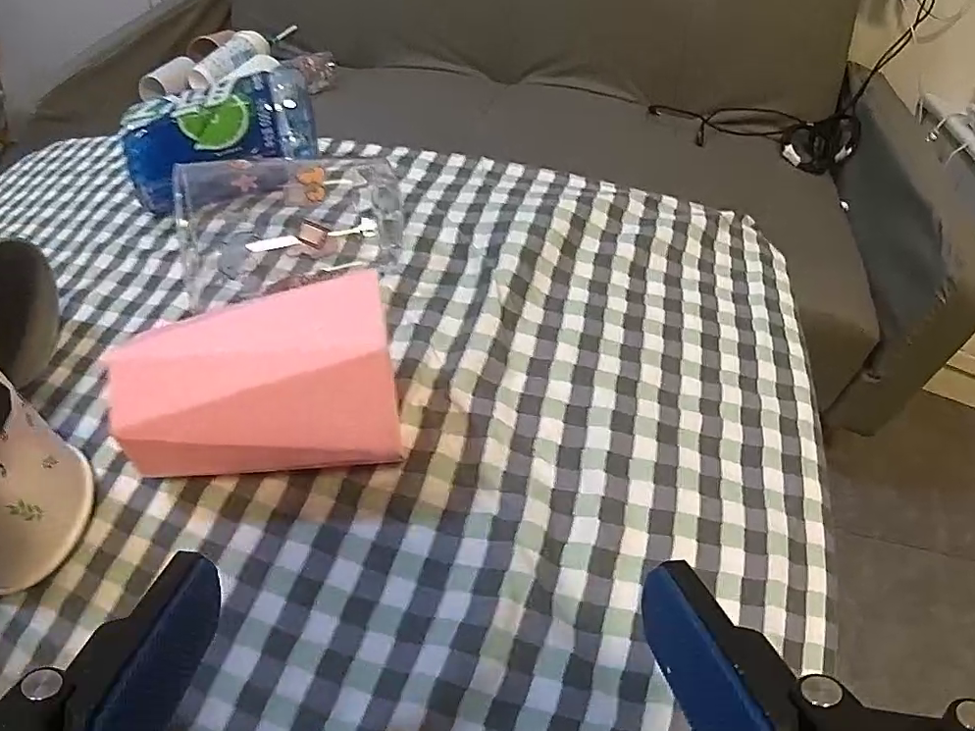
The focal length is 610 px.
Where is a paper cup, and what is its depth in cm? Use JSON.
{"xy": [11, 506], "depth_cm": 15.8}
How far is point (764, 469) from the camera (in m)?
0.211
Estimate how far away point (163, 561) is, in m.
0.189
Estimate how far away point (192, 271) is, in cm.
22.7
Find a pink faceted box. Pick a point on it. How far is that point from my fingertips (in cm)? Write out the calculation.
Where the fingertips would meet: pixel (438, 563), depth: about 12.9 cm
Pink faceted box: pixel (278, 382), depth: about 17.3 cm
Forward = object depth - fingertip depth = 17.3 - 12.9 = 4.4 cm
Right of the fingertips: about -4.6 cm
Down from the fingertips: about -4.1 cm
Total distance = sqrt(forward^2 + right^2 + down^2) = sqrt(4.4^2 + (-4.6)^2 + (-4.1)^2) = 7.6 cm
